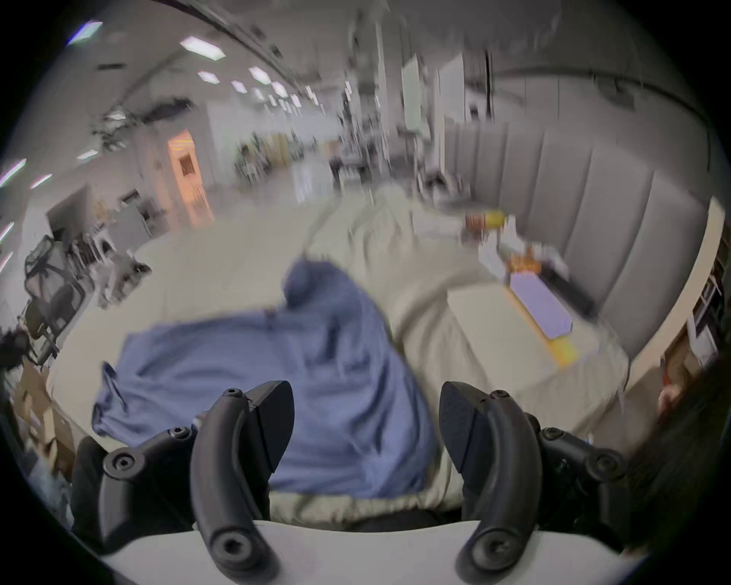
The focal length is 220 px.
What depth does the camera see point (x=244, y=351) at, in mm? About 300 mm.
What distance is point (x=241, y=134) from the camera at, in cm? About 496.7 cm.
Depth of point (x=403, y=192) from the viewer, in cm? About 85.8 cm.
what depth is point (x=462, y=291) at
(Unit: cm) About 37.4 cm.
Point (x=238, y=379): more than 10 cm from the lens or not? Yes.
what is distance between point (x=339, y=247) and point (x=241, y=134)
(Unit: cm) About 773.5 cm.
